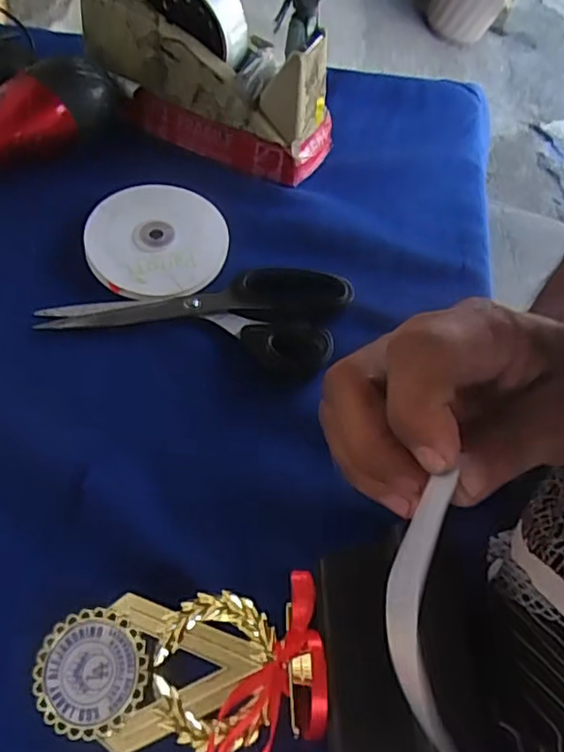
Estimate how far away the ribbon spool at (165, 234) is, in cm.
46.3
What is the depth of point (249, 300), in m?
0.427
